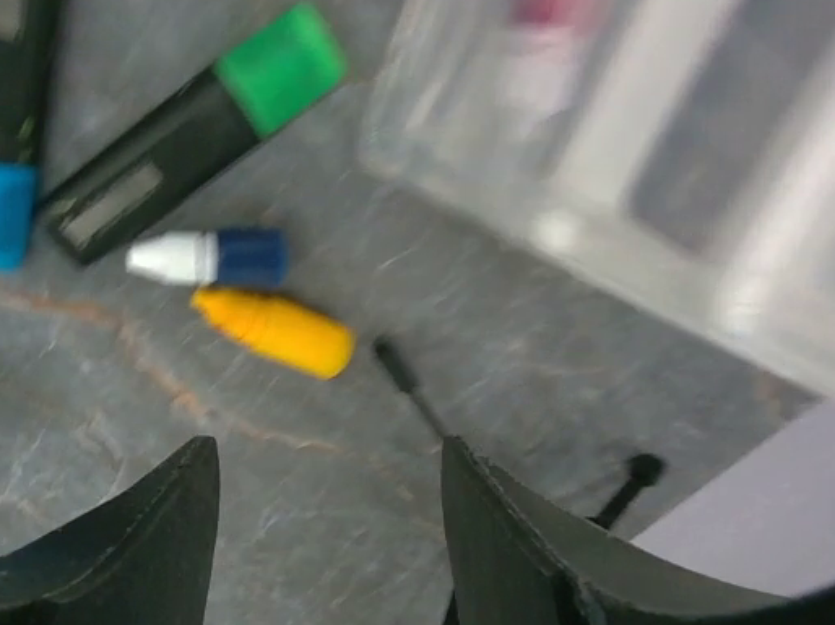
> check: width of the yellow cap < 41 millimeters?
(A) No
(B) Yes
B
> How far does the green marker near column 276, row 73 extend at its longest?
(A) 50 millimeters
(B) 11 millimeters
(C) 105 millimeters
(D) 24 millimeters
C
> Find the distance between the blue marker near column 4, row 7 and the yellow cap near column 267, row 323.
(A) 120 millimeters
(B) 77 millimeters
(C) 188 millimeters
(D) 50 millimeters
A
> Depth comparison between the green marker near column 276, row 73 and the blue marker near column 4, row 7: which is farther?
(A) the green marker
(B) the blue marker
A
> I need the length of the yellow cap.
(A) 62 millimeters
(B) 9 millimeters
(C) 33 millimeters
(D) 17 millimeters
A
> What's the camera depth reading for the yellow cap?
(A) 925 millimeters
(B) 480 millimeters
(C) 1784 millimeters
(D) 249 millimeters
D
